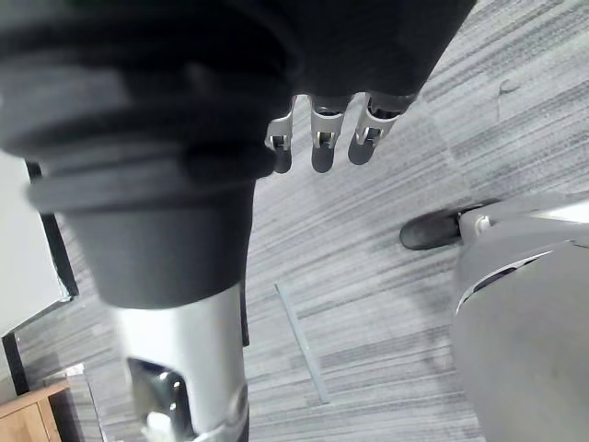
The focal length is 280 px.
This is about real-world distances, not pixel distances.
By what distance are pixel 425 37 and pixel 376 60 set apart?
0.040ft

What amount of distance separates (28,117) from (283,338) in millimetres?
754

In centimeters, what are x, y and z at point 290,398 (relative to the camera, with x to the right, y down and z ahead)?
(1.0, 43.7, 73.2)

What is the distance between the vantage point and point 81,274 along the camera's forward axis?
3.692 feet

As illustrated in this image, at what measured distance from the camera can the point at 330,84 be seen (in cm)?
8.0

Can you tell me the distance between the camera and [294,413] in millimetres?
728

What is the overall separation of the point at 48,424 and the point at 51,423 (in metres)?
0.010

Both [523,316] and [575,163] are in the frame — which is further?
[575,163]

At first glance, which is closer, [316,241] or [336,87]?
[336,87]

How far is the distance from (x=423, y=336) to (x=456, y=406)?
14.6 cm

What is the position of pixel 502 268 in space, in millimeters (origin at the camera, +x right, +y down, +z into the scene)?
(147, 25, 190)

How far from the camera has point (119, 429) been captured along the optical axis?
1076 mm

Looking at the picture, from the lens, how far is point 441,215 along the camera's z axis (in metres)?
0.549

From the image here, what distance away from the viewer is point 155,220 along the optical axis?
0.046 metres

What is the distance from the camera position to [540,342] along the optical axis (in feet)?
0.486

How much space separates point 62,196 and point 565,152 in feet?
2.197

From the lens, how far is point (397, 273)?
0.594 m

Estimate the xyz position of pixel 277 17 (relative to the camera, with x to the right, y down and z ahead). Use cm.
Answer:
(-0.2, -3.9, 5.1)

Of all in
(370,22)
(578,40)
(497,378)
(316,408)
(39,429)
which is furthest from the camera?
(39,429)

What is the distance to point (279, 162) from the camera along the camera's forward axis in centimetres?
16.9

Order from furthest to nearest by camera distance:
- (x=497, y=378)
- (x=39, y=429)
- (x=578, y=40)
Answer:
(x=39, y=429) > (x=578, y=40) > (x=497, y=378)

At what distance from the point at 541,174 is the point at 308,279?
49.2 cm

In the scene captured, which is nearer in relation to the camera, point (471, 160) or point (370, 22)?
point (370, 22)
